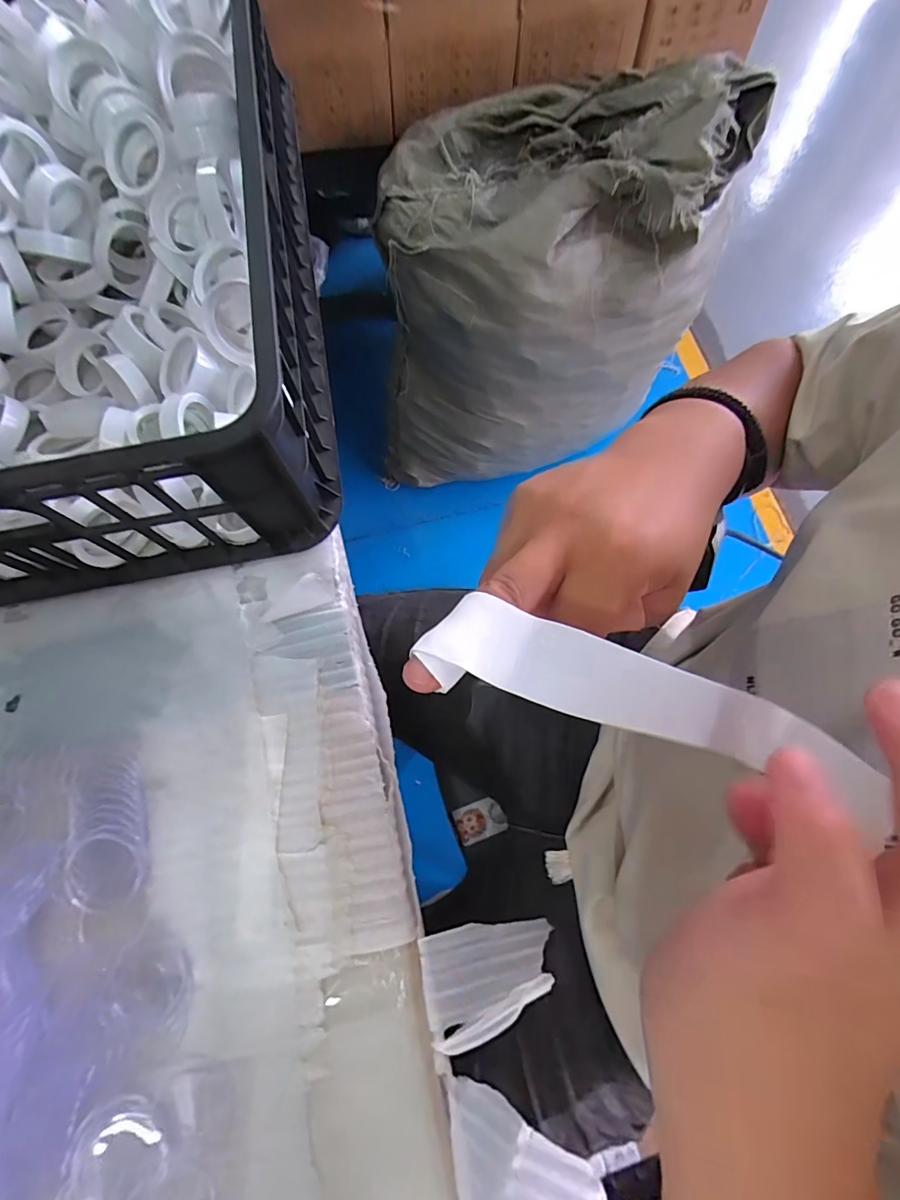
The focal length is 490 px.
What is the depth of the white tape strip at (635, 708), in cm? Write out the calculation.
Edge pixels: (430, 628), (892, 800)
Physical span ≈ 16.2 cm
Apparent span = sqrt((892 - 430)^2 + (800 - 628)^2) = 493 px
Depth = focal length * physical span / apparent span = 490 * 16.2 / 493 = 16.1 cm
